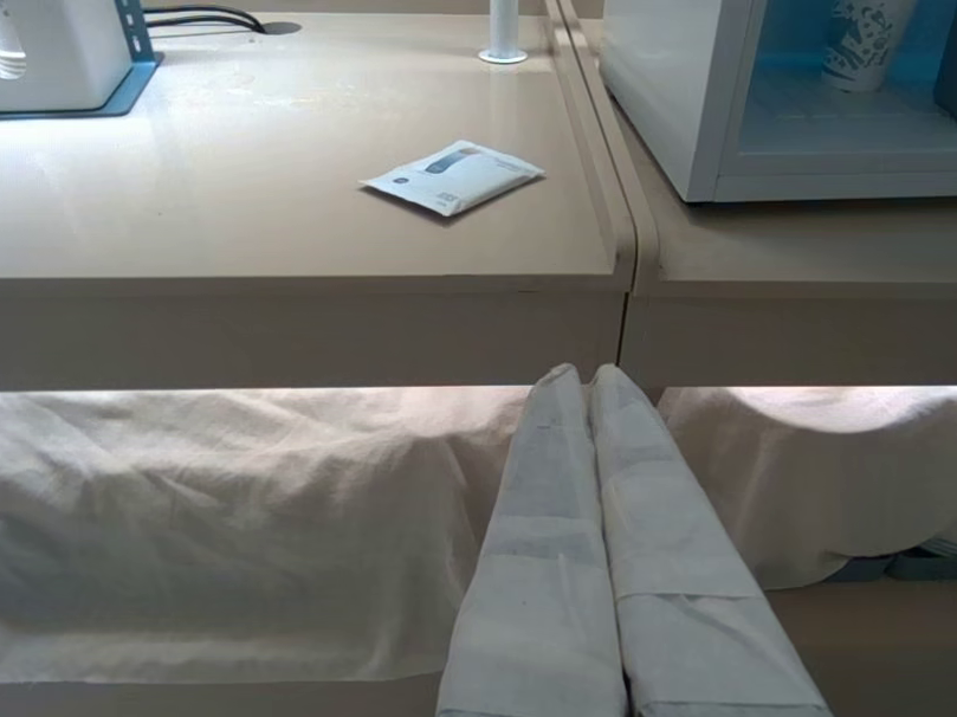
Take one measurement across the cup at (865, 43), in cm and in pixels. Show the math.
True size ≈ 5.7 cm
Endpoints: (827, 39), (897, 47)
Size in the image = √((897 - 827)² + (47 - 39)²) = 70 px
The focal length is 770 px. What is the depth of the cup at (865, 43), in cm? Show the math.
Depth = focal length · true size / size in the image = 770 · 5.7 / 70 = 62.7 cm
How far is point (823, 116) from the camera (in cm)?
63.2
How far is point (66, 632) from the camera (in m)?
0.871
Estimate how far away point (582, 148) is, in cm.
66.7
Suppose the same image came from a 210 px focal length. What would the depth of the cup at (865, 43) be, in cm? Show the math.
Depth = focal length · true size / size in the image = 210 · 5.7 / 70 = 17.1 cm
